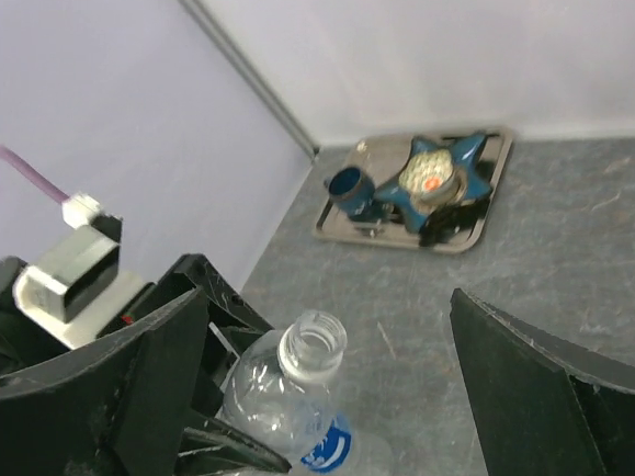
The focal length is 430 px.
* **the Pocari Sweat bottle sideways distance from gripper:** 0.027m left
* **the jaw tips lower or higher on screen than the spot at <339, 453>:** higher
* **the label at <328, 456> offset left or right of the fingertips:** 0.004m left
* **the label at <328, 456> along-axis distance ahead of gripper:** 0.032m
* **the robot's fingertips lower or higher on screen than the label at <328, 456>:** higher
